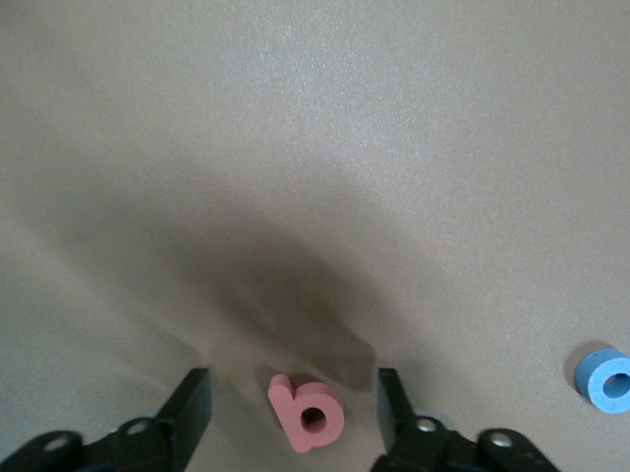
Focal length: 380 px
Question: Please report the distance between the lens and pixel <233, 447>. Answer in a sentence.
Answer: Pixel <233, 447> sits about 6.2 in away.

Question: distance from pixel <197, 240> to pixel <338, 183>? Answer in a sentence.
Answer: That's roughly 2.2 in.

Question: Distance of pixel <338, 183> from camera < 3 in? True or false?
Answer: False.

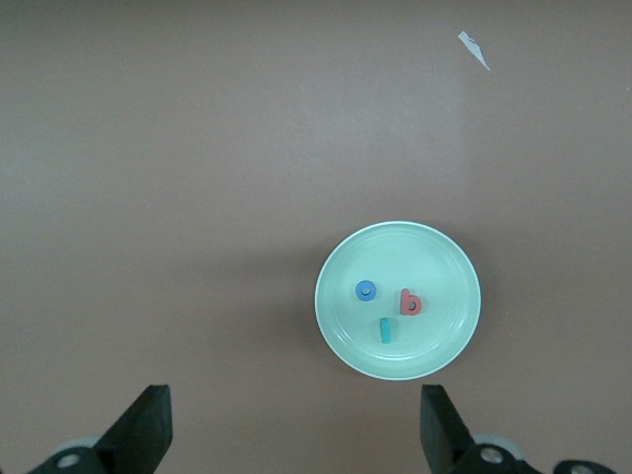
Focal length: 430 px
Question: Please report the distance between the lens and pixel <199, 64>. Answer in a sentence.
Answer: Pixel <199, 64> sits about 20.1 in away.

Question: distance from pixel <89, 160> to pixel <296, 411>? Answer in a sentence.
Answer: That's roughly 16.6 in.

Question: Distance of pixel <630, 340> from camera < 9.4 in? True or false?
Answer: False.

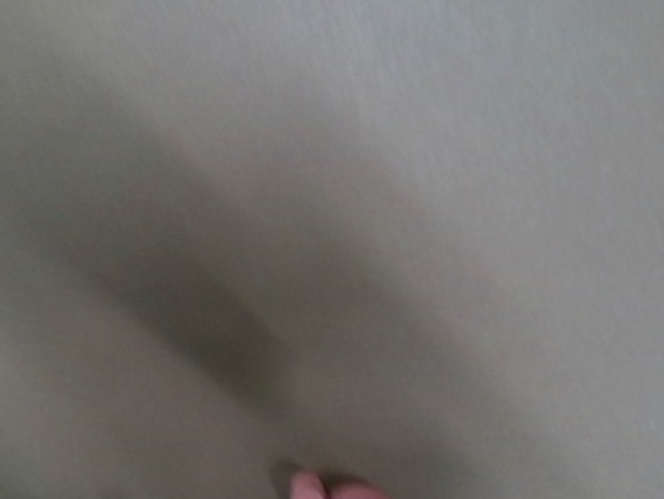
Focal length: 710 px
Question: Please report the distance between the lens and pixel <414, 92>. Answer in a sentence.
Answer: Pixel <414, 92> sits about 6.6 in away.

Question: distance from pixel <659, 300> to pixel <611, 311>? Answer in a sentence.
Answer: That's roughly 0.5 in.

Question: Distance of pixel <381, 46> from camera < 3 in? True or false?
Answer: False.

